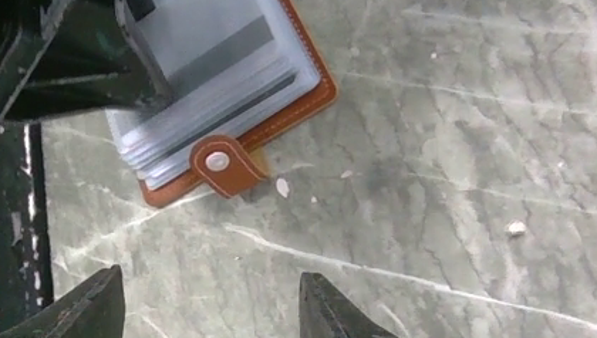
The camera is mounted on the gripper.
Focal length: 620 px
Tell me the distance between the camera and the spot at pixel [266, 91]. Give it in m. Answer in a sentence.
The spot at pixel [266, 91] is at a depth of 0.263 meters.
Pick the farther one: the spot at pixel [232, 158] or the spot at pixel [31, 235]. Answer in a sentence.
In terms of distance to the camera, between the spot at pixel [232, 158] and the spot at pixel [31, 235] the larger belongs to the spot at pixel [31, 235].
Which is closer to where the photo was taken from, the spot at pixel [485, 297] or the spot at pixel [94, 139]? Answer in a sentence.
Comparing the spot at pixel [485, 297] and the spot at pixel [94, 139], the smaller distance from the camera belongs to the spot at pixel [485, 297].
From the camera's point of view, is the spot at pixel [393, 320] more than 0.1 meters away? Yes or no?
yes
